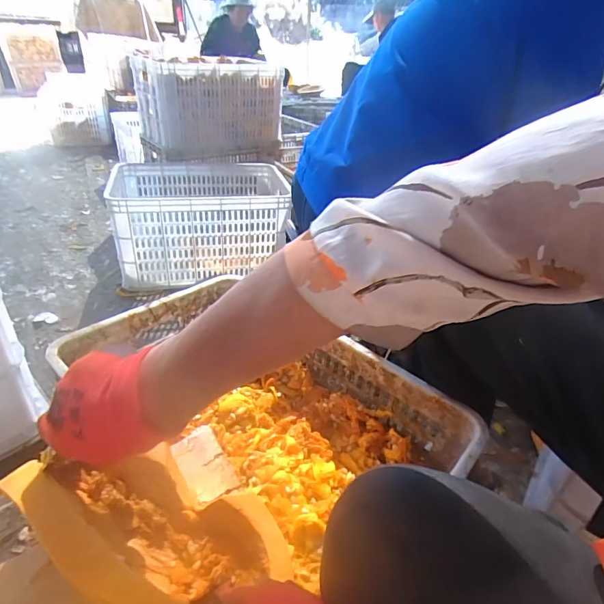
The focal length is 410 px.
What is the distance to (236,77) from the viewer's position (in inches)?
55.39

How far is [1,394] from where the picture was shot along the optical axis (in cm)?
44.2

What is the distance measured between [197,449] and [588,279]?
39.2 cm

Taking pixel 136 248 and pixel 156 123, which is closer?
pixel 136 248

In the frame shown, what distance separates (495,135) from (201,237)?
2.519 feet

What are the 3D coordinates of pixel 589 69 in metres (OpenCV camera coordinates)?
(0.553, -0.448, 0.796)

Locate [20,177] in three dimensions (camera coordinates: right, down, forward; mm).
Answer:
(-1199, -529, 1764)

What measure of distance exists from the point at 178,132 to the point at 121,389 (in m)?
1.319

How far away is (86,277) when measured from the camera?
120.8cm

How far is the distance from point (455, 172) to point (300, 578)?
0.435 m

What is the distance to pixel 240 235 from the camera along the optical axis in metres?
1.191

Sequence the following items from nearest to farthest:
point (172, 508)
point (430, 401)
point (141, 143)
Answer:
1. point (172, 508)
2. point (430, 401)
3. point (141, 143)

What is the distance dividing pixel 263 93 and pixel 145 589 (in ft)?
5.085

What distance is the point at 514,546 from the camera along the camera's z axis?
24.0cm

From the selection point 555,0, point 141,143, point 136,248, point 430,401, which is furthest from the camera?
point 141,143

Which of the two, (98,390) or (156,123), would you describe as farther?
(156,123)

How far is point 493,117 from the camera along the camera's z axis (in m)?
0.864

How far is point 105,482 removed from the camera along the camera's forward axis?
1.214 ft

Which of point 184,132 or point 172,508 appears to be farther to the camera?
point 184,132

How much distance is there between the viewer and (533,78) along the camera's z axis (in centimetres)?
81.3

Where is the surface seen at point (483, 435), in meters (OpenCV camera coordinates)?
(0.225, 0.166, 0.513)

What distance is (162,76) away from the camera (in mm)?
1258

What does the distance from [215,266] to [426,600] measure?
42.90 inches
